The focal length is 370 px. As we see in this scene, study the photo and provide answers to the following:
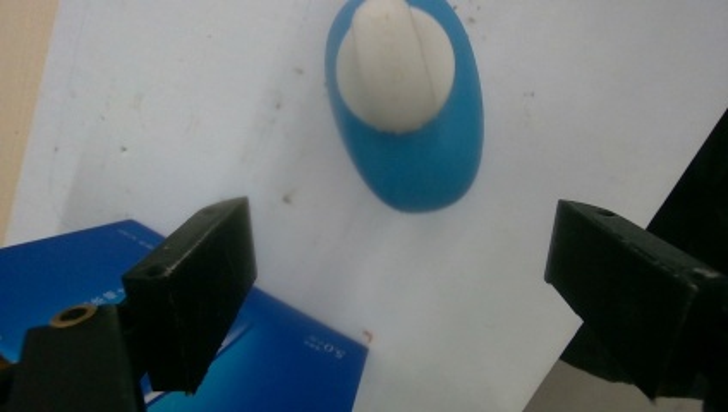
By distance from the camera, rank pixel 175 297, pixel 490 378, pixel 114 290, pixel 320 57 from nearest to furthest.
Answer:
pixel 175 297
pixel 114 290
pixel 320 57
pixel 490 378

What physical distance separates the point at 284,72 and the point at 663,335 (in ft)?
0.931

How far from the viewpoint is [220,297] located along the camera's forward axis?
0.085 metres

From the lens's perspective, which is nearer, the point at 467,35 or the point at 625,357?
the point at 625,357

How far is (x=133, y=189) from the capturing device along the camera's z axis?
0.331 metres

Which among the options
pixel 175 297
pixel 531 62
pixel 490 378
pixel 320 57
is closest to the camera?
pixel 175 297

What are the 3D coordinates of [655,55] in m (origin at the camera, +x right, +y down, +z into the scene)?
(0.198, -0.101, 0.249)

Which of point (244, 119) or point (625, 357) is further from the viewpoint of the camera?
point (244, 119)

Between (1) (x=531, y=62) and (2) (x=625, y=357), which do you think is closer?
(2) (x=625, y=357)

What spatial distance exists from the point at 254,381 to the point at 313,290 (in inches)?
3.89

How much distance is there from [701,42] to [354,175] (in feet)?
0.820

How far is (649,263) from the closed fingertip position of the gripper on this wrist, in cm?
6.2

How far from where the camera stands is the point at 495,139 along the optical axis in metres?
0.275

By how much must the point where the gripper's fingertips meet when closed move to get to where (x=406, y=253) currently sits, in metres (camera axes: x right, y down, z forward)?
(0.025, 0.032, 0.188)

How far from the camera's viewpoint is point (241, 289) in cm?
9.5

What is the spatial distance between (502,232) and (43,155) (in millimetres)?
412

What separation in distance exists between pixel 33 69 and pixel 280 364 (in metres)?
0.337

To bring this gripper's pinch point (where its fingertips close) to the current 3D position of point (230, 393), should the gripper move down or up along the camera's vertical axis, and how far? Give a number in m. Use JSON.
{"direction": "down", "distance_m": 0.104}

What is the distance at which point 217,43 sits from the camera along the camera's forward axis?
0.297 m

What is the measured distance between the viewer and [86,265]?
25.2 centimetres

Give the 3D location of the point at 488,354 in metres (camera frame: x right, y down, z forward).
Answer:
(0.104, 0.123, 0.304)

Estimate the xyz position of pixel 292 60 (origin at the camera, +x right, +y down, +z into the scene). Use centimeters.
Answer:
(-5.4, -11.3, 28.9)

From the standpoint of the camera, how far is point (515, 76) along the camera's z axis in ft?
0.871

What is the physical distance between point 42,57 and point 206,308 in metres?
0.380

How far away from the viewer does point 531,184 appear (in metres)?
0.276

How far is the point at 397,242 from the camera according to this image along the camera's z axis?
30.0 cm

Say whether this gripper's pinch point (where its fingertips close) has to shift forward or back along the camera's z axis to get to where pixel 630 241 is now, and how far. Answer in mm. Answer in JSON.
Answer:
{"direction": "back", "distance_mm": 38}
